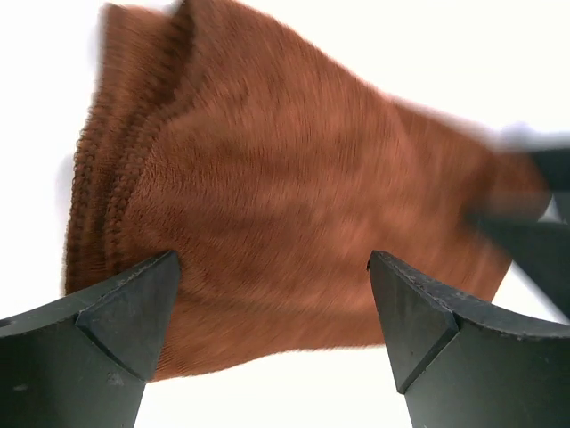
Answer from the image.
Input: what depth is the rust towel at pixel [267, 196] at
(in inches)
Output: 6.0 in
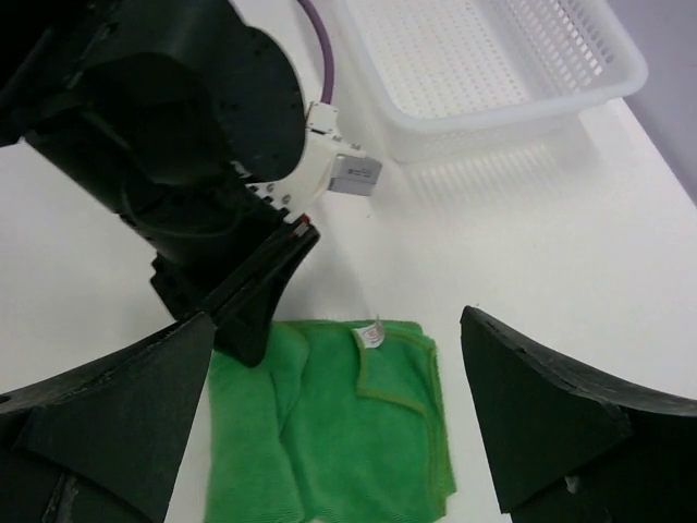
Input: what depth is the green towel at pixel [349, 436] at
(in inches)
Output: 12.9 in
